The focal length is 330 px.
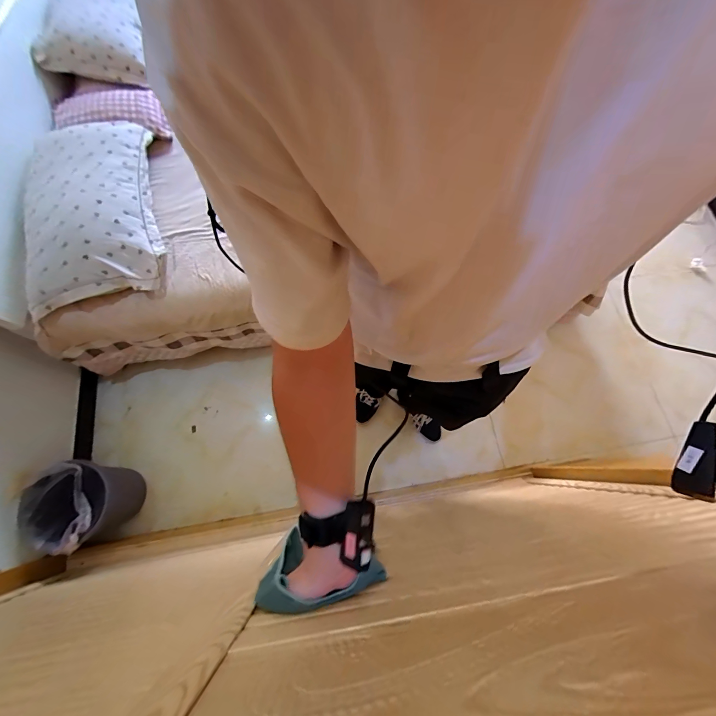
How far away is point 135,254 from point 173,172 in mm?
388

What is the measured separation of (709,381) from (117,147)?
2.600 m

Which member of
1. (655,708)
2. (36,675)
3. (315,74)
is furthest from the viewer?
(36,675)

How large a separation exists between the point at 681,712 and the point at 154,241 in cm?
131.1

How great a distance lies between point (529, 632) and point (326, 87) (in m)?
0.453

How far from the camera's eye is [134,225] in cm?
101.7

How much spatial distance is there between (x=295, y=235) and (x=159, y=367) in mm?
1350

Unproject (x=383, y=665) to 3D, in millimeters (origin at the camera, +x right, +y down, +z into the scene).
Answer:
(21, 264, 289)

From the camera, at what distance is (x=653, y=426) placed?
1369 mm

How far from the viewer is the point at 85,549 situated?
1137 mm

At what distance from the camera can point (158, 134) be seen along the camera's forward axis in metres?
1.219

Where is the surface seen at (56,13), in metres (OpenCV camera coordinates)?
(-1.204, -1.374, 1.288)

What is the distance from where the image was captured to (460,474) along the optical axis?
4.497 ft

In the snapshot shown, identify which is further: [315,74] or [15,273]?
[15,273]

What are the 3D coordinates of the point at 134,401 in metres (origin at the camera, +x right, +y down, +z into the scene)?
(-0.942, 0.182, 1.389)

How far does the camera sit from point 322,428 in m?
0.384

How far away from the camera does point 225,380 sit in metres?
1.414

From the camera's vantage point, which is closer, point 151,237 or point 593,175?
point 593,175

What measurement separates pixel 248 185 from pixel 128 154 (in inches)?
49.97

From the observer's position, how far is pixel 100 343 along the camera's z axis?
3.762 feet

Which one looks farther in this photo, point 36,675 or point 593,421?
point 593,421

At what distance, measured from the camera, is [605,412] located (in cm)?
140.4

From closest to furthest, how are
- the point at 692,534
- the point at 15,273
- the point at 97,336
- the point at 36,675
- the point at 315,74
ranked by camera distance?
the point at 315,74 < the point at 692,534 < the point at 36,675 < the point at 15,273 < the point at 97,336
